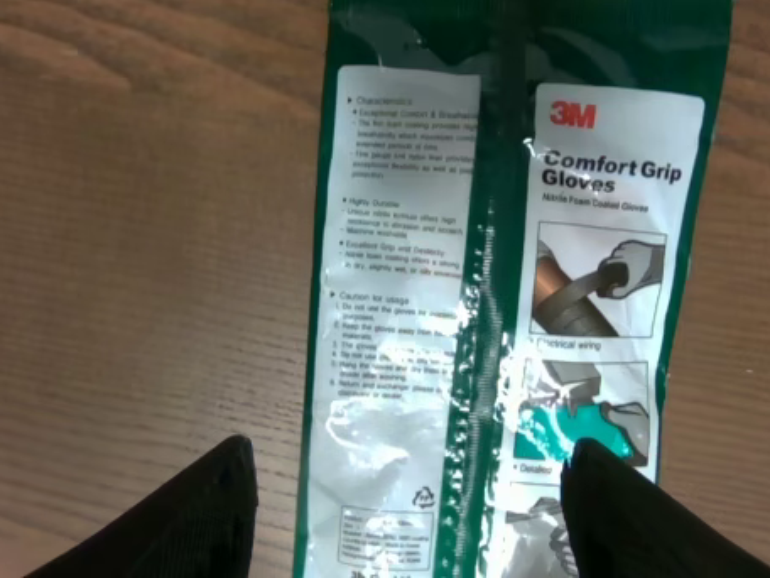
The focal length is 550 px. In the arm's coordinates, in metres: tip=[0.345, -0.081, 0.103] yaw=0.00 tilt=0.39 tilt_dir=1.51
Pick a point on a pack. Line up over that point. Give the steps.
Pack: at (524, 81)
Spot straight below the gripper: (396, 350)
Offset right in the image ~ 0.042 m
Offset up in the image ~ 0.092 m
Image right, in the arm's axes = (cos(yaw), sin(yaw)) = (cos(0.00), sin(0.00)) = (1.000, 0.000)
Image up, in the arm's axes = (-sin(yaw), cos(yaw)) = (0.000, 1.000)
Move = offset right * image right + offset up * image up = 0.042 * (1.000, 0.000) + 0.092 * (0.000, 1.000) = (0.042, 0.092) m
New position = tip + move = (0.345, -0.081) + (0.042, 0.092) = (0.387, 0.011) m
Length of the move = sqrt(0.042**2 + 0.092**2) = 0.101 m
Already lined up (within 0.02 m)? 0.101 >= 0.02, so no
